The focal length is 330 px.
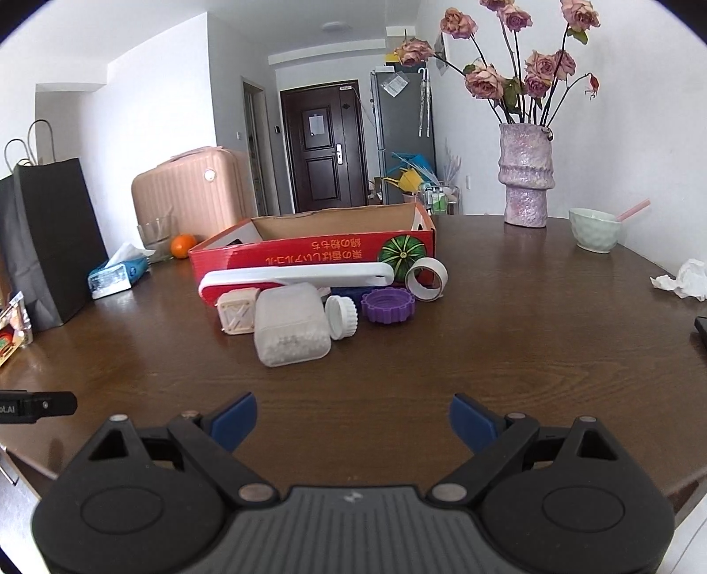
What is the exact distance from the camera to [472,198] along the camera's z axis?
180.6 centimetres

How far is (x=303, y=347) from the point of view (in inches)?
10.71

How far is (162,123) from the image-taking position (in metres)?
2.31

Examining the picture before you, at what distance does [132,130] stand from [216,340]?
11.346ft

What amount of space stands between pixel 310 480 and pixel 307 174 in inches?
197.57

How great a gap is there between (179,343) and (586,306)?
1.514 ft

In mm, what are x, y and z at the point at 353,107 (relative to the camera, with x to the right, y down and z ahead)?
(-31, -3065, 4068)

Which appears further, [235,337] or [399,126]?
[399,126]

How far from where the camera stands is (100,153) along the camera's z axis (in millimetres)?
2400

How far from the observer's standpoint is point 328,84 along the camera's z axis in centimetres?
389.3

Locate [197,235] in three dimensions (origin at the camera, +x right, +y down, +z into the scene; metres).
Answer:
(-0.388, -0.206, 0.723)

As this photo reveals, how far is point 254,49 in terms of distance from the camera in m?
2.95

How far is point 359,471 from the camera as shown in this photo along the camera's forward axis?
175 mm

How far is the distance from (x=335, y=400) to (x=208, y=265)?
28.4cm

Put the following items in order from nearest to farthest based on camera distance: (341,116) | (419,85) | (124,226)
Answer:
1. (419,85)
2. (124,226)
3. (341,116)

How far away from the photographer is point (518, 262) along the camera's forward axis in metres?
0.45

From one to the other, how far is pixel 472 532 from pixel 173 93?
346.6 centimetres

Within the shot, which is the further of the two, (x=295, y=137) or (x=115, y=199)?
(x=295, y=137)

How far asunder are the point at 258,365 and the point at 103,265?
557 millimetres

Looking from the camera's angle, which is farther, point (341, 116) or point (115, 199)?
point (341, 116)

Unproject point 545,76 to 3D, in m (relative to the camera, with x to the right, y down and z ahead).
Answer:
(0.358, -0.456, 0.412)

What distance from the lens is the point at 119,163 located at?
2.47 meters

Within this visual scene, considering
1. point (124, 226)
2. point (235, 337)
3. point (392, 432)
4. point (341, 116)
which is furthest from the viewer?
point (341, 116)
